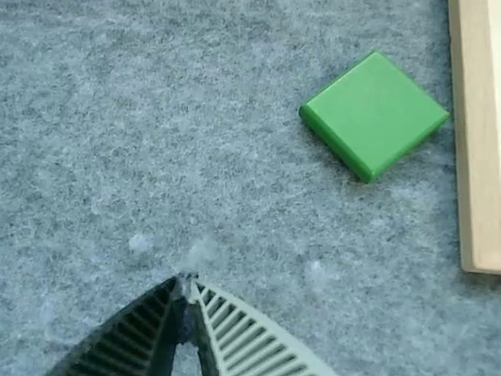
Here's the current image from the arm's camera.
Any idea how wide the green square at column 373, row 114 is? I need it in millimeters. About 35 millimeters
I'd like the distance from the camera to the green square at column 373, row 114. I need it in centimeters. About 14.7 centimeters
